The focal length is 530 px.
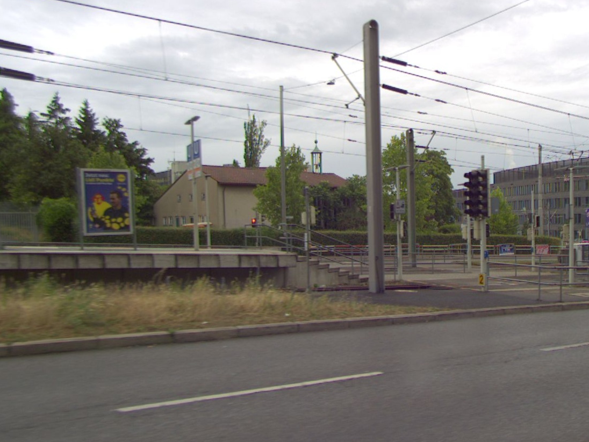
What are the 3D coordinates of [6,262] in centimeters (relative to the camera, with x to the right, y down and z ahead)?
(-669, 96, 1356)

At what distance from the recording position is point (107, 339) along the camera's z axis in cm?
809

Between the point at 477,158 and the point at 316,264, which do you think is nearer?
the point at 477,158

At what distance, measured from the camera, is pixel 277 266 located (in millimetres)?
17274

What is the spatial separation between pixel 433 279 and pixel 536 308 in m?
6.19

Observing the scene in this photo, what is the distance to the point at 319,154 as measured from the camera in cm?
6643

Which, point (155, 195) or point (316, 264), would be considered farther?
point (155, 195)

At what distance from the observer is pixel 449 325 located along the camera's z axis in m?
9.59

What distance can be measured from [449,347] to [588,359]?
1.97 m

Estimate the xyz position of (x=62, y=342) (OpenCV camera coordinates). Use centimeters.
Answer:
(-317, 163, 782)

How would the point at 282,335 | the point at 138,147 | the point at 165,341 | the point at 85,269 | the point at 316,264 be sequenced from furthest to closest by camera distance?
the point at 138,147 > the point at 316,264 > the point at 85,269 > the point at 282,335 > the point at 165,341

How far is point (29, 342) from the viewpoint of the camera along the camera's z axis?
7.73 metres

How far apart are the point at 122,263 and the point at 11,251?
2469 mm

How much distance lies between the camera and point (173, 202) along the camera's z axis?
5832cm

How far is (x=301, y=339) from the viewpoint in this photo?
27.3ft

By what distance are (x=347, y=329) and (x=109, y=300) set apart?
158 inches

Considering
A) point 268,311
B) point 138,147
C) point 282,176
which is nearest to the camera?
point 268,311

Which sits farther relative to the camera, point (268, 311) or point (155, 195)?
point (155, 195)

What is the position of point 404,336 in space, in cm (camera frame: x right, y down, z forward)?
(181, 184, 850)

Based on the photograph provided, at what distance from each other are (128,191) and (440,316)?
411 inches

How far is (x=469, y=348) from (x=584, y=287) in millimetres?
11045

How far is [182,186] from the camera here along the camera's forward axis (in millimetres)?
56885

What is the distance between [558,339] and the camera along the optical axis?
26.8 ft
